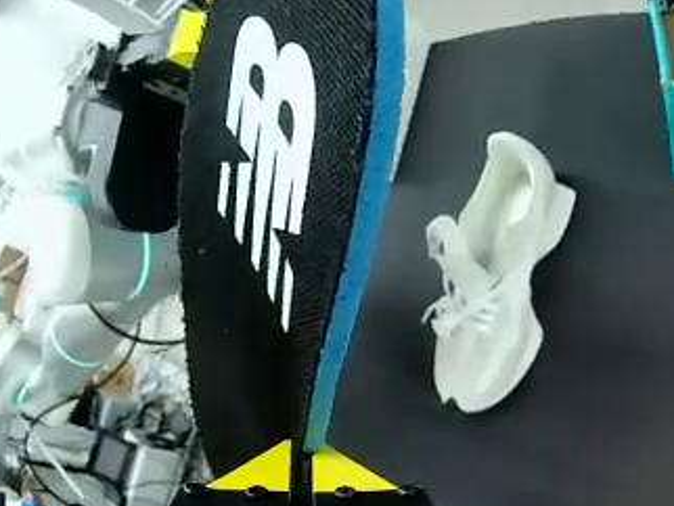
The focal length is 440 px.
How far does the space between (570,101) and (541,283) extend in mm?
256

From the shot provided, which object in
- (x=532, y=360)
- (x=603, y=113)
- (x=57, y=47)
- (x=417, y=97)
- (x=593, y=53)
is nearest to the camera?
(x=532, y=360)

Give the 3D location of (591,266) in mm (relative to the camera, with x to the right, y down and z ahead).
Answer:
(273, 10, 420)

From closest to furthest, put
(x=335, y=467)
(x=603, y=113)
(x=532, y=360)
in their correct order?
1. (x=335, y=467)
2. (x=532, y=360)
3. (x=603, y=113)

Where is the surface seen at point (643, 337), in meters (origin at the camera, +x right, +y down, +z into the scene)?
(0.303, 0.076, 0.354)

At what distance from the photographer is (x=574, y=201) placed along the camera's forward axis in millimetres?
459

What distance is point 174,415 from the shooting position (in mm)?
2002

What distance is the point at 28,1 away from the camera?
130.73 inches

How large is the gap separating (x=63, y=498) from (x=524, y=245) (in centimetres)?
268.2

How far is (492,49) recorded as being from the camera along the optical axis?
2.071 feet

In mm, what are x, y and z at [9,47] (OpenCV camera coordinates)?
(-3279, -2219, 3270)

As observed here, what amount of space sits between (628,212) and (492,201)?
0.523ft

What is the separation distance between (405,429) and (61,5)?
5.214 meters

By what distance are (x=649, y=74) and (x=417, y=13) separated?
79.43 inches

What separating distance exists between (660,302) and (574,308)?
0.317 ft

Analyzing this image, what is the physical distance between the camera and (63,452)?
5.689 feet

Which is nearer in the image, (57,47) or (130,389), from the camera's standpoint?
(130,389)

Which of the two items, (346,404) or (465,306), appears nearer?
(465,306)

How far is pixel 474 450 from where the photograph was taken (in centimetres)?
42.5

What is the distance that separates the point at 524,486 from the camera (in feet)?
1.220

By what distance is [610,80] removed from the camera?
18.64 inches

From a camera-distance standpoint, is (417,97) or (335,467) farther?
(417,97)

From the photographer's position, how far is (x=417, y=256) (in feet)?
1.910
